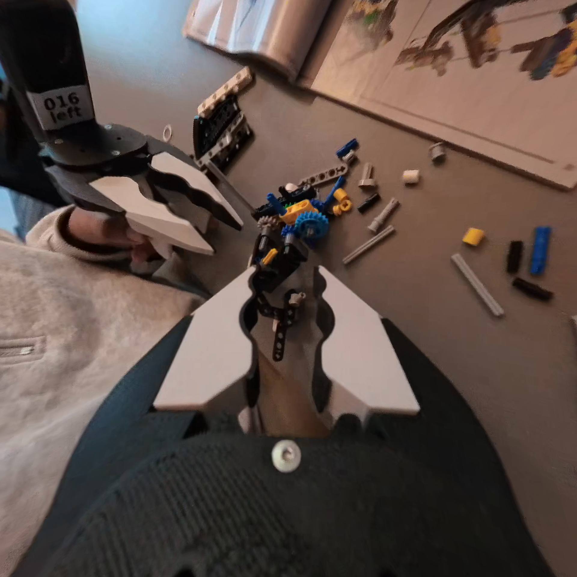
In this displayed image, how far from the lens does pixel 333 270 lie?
0.604 ft

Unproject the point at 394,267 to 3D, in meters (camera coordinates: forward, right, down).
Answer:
(0.161, 0.070, -0.014)

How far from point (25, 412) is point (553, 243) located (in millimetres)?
346

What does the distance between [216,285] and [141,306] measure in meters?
0.089

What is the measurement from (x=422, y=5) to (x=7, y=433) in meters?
0.378

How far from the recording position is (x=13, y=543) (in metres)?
0.133

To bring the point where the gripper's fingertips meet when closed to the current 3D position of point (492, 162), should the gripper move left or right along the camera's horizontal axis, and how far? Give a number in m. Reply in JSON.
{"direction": "right", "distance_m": 0.111}

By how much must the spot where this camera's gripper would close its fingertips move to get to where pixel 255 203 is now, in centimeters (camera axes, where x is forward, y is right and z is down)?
(6.9, -3.0, -6.4)

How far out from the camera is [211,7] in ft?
0.760

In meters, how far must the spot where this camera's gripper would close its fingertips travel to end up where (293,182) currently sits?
0.086

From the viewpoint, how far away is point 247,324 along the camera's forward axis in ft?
0.330

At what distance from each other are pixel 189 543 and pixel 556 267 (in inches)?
7.01

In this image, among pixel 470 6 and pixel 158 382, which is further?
pixel 470 6

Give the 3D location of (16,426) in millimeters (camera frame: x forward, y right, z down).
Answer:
(168, -189, 96)

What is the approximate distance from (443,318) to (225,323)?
0.429 feet

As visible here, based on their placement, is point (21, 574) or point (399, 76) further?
point (399, 76)

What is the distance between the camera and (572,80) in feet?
0.370

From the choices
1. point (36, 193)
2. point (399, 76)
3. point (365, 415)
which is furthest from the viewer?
point (36, 193)

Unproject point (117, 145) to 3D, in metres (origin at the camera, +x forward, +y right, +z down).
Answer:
(0.199, -0.141, -0.118)

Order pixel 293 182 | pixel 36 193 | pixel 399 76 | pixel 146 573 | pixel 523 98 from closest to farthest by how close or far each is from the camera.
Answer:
1. pixel 146 573
2. pixel 523 98
3. pixel 399 76
4. pixel 293 182
5. pixel 36 193

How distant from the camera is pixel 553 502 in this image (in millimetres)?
123

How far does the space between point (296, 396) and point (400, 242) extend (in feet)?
0.499

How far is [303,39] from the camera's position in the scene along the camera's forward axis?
0.555 ft

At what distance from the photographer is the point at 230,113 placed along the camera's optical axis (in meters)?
0.223

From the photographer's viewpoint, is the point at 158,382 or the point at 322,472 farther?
the point at 158,382

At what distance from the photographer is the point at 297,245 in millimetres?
164

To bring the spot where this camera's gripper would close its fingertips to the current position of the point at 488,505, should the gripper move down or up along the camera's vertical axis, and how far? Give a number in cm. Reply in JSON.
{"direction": "down", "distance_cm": 5.6}
